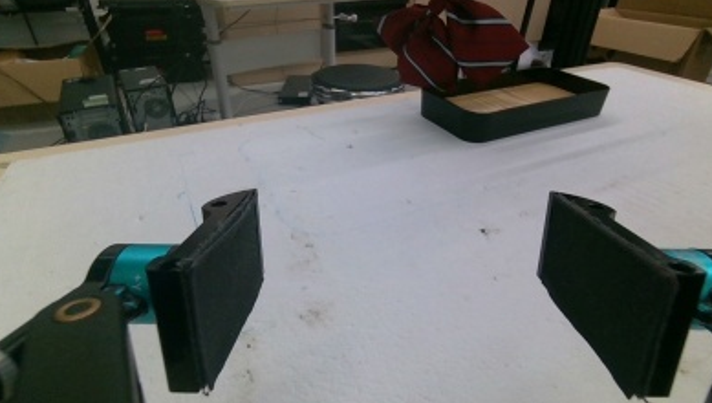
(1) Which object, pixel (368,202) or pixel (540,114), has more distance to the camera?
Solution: Pixel (540,114).
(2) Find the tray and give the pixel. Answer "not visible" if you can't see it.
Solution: (513,116)
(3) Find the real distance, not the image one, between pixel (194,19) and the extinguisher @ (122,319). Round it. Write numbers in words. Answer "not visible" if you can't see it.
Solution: not visible
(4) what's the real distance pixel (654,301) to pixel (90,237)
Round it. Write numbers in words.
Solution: Twelve inches.
